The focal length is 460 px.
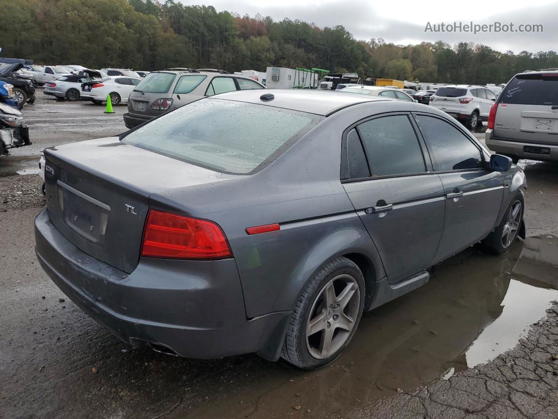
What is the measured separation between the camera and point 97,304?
7.78 feet

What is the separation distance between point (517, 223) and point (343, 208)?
3309 millimetres

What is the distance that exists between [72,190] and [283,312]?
1403 mm

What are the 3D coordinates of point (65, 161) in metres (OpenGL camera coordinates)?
(-1.28, 0.29, -2.74)

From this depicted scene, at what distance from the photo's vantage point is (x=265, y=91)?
11.9ft

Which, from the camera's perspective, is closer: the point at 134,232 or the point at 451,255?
the point at 134,232

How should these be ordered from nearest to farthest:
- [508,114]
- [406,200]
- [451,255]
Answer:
[406,200] → [451,255] → [508,114]

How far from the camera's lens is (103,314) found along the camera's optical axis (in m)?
2.34

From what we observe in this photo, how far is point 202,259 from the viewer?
2.15 m

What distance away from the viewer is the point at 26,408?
7.75 ft

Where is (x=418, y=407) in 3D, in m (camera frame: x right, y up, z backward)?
(0.78, -1.11, -2.57)

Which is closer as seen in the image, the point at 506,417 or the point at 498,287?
the point at 506,417

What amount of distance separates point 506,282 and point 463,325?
3.76 ft

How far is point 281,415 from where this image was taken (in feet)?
8.02

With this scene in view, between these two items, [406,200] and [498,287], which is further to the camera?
[498,287]

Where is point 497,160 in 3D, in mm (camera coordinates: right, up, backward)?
(1962, 438, -4128)

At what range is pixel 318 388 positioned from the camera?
268cm

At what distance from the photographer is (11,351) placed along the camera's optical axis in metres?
2.82

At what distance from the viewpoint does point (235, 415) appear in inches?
95.1

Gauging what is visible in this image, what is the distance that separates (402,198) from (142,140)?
1.86 metres

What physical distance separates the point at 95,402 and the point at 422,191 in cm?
248

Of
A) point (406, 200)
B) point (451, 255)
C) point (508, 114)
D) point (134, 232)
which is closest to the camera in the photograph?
point (134, 232)

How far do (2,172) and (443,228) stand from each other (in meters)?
7.07
